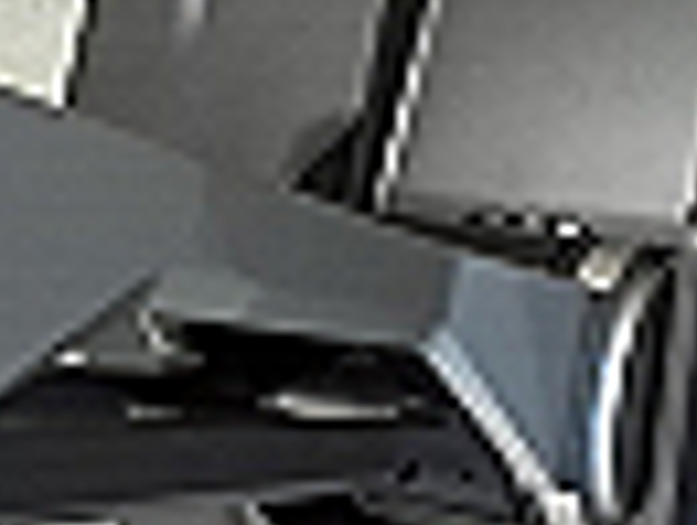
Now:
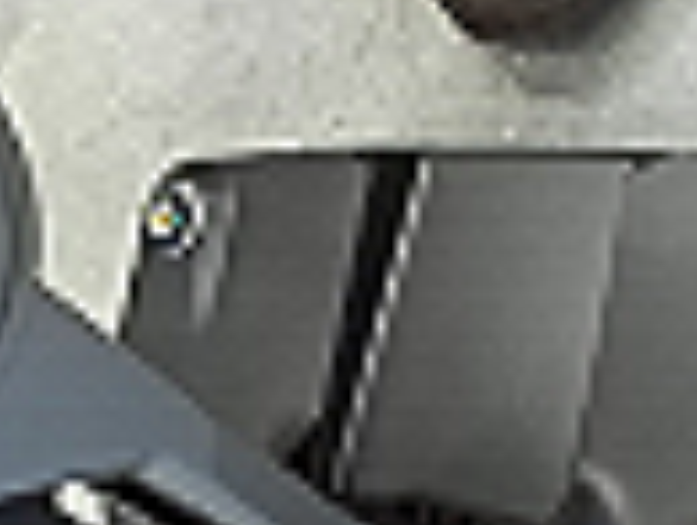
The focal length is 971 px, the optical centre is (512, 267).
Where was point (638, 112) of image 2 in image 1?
out of view
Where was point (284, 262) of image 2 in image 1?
out of view
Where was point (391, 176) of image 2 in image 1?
out of view
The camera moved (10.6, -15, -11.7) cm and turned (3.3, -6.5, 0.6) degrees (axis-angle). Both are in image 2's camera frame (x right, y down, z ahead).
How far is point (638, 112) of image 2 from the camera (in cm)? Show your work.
Match in image 1: out of view, so can't triangulate
Depth ≈ 84.4 cm
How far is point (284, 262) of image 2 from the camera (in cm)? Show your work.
Match in image 1: out of view, so can't triangulate
Depth ≈ 68.6 cm
